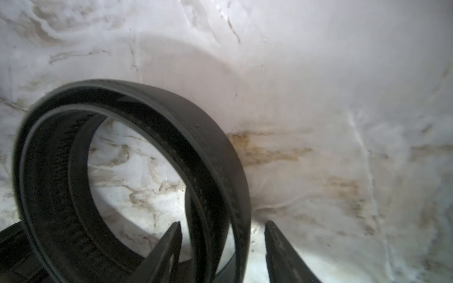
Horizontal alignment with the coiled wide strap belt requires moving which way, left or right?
left
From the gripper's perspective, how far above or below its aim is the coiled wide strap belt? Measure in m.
up by 0.011 meters
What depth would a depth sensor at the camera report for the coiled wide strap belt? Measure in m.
0.094 meters
